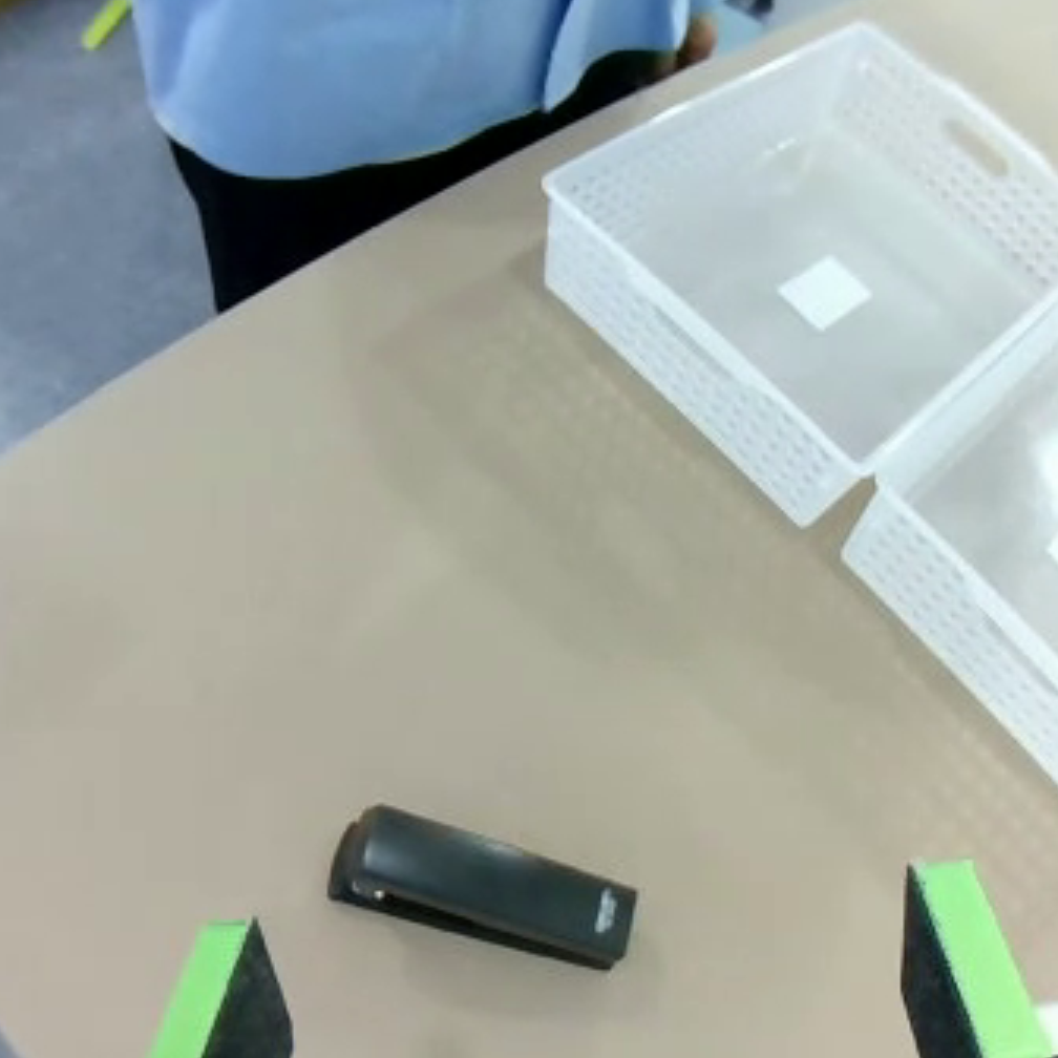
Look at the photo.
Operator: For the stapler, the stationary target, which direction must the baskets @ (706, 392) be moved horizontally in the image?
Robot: Left
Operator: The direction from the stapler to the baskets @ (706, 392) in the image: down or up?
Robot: Up
